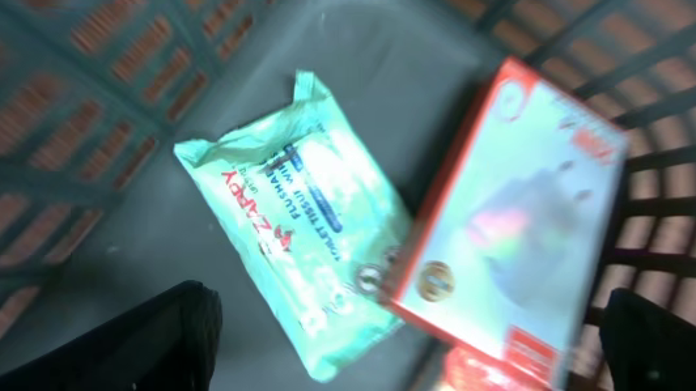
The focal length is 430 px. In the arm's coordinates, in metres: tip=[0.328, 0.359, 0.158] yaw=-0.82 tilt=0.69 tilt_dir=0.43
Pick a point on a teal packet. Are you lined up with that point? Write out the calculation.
Teal packet: pixel (296, 188)
Going straight down, the gripper lands at: (345, 271)
Offset right in the picture ≈ -0.025 m
Offset up in the picture ≈ 0.039 m
Picture right, in the arm's axes = (cos(yaw), sin(yaw)) = (cos(-0.82), sin(-0.82)) = (0.682, -0.731)
Picture up, in the arm's axes = (-sin(yaw), cos(yaw)) = (0.731, 0.682)
Move = offset right · picture right + offset up · picture up = -0.025 · (0.682, -0.731) + 0.039 · (0.731, 0.682) = (0.011, 0.045) m
New position = tip + move = (0.328, 0.359) + (0.011, 0.045) = (0.339, 0.404) m
Length of the move = √(0.011² + 0.045²) = 0.046 m
Lined up (within 0.02 m)? 0.046 ≥ 0.02, so no
